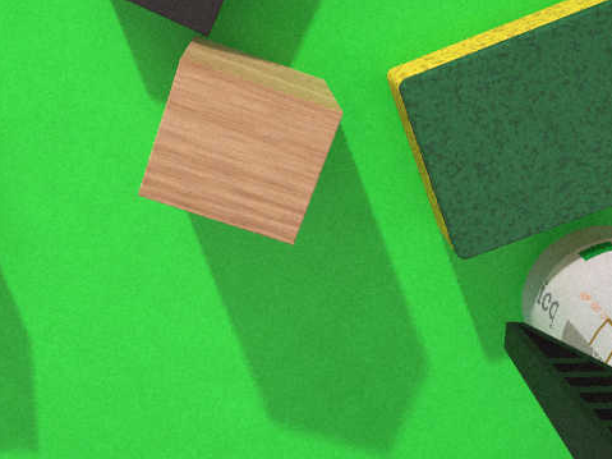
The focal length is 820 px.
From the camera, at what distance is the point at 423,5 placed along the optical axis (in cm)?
30.0

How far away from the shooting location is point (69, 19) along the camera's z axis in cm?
29.3

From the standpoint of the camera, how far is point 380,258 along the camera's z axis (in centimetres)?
33.2

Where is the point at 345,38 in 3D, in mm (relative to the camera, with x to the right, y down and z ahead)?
(15, -71, 302)

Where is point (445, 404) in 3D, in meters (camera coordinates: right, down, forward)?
(0.059, 0.075, 0.356)

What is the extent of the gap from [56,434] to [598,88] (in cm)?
25.6

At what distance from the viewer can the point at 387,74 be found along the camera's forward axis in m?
0.304

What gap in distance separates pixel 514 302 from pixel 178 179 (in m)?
0.163

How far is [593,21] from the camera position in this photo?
0.898ft

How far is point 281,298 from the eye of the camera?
33.5 cm

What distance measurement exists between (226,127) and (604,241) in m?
0.160

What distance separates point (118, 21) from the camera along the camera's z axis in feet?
0.967

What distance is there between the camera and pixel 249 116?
0.242m
